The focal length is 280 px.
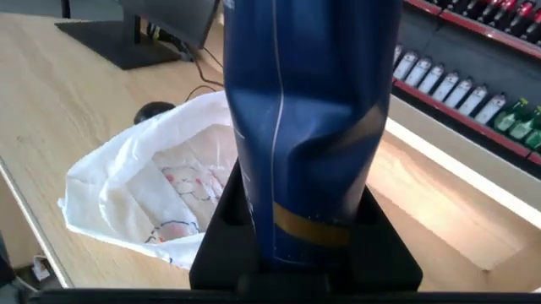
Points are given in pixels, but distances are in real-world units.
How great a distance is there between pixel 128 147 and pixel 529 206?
0.517 metres

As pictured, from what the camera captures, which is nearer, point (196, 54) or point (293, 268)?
point (293, 268)

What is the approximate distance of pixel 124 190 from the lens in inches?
14.02

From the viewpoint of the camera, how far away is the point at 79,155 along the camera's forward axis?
0.402 metres

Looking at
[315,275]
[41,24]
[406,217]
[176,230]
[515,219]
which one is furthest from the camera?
[41,24]

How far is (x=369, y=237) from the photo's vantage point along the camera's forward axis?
76mm

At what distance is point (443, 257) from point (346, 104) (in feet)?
1.820

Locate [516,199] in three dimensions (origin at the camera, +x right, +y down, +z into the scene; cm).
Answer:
(31.6, 5.8, 35.3)

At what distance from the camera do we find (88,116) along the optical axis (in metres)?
0.471

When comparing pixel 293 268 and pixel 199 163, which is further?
pixel 199 163

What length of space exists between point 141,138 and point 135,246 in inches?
6.05

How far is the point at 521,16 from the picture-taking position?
1363 millimetres

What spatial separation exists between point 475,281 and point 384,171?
230mm

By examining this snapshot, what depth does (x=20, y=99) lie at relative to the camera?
455 mm

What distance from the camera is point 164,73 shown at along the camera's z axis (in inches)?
26.04

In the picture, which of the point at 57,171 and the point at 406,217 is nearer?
the point at 57,171

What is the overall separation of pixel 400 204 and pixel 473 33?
4.745 ft

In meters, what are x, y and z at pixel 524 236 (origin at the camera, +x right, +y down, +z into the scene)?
(0.404, 0.130, 0.438)

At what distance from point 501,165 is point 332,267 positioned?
0.478m

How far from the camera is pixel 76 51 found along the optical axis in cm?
61.8

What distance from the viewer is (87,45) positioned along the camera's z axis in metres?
0.646

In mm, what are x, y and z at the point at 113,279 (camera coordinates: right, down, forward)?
(-164, 132, 294)

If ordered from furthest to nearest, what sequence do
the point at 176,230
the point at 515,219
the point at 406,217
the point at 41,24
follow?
the point at 41,24 > the point at 406,217 > the point at 515,219 > the point at 176,230
